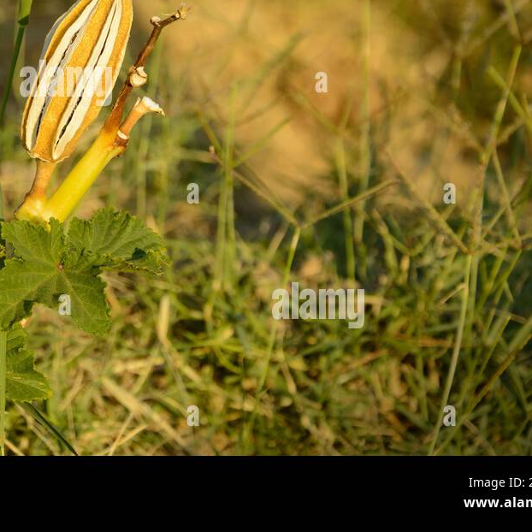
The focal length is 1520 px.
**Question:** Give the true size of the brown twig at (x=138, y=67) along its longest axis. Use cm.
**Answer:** about 7.2cm

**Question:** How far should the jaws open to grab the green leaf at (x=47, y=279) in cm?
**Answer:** about 5.3cm

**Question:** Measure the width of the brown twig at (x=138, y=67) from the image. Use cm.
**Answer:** about 0.7cm

